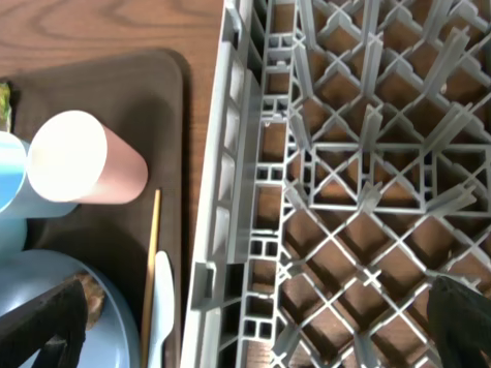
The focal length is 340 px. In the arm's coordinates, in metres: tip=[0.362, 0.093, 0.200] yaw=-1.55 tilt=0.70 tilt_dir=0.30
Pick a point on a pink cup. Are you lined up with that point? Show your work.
Pink cup: pixel (85, 166)
Spot straight below the gripper: (313, 281)
Error right in the image ≈ -0.208 m
Error up in the image ≈ 0.102 m
Image right, in the arm's axes = (cos(yaw), sin(yaw)) = (cos(-1.55), sin(-1.55)) = (0.021, -1.000)
Image up, in the arm's axes = (-sin(yaw), cos(yaw)) = (1.000, 0.021)
Move = error right * image right + error up * image up = -0.208 * (0.021, -1.000) + 0.102 * (1.000, 0.021) = (0.098, 0.210) m
Goal = tip + move = (0.362, 0.093) + (0.098, 0.210) = (0.460, 0.303) m
Distance to move = sqrt(0.098^2 + 0.210^2) = 0.232 m
Lined up (within 0.02 m)? 0.232 >= 0.02, so no
